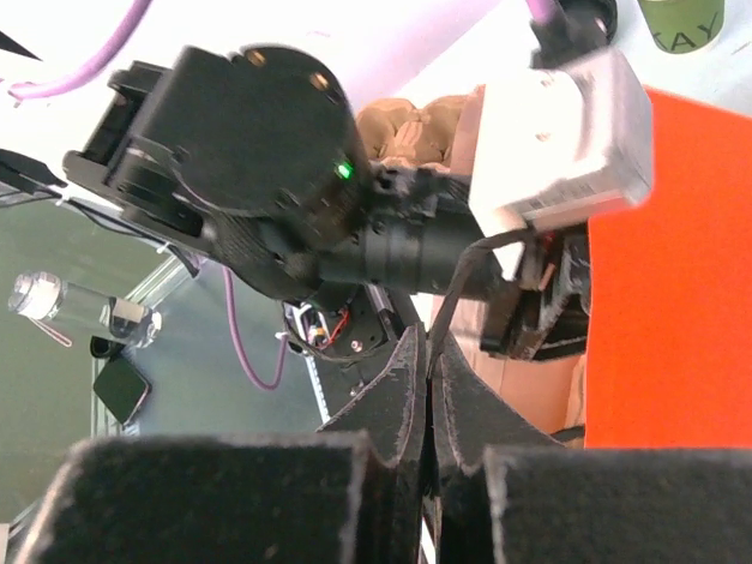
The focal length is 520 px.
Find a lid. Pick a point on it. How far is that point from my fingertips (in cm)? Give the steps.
Where the fingertips would meet: pixel (429, 335), depth ≈ 14.9 cm
Lid: pixel (36, 293), depth ≈ 72.2 cm
Ahead = object depth - fingertip depth = 72.2 - 14.9 = 57.3 cm
Right of the fingertips ≈ -56.1 cm
Down from the fingertips ≈ 0.7 cm
Total distance = √(ahead² + right² + down²) = √(57.3² + (-56.1)² + 0.7²) = 80.2 cm
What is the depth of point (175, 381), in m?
0.792
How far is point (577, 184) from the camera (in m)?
0.141
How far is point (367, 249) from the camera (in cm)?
21.8
